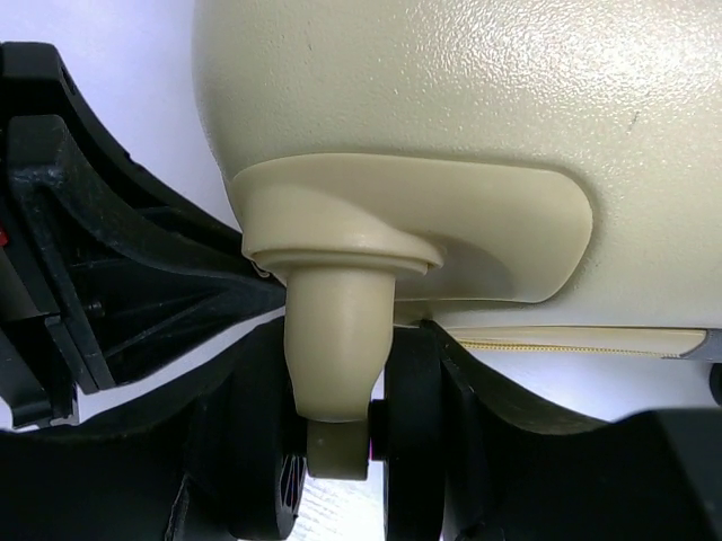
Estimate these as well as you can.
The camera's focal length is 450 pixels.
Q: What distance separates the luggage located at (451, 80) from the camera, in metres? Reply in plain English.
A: Looks like 0.07 meters.
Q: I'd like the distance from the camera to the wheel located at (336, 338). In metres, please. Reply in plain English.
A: Depth: 0.09 meters.
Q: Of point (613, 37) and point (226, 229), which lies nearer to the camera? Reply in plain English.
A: Point (613, 37), I think.
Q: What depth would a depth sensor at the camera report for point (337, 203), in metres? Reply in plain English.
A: 0.08 meters, roughly.
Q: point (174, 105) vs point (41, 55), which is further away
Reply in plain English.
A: The more distant is point (174, 105).
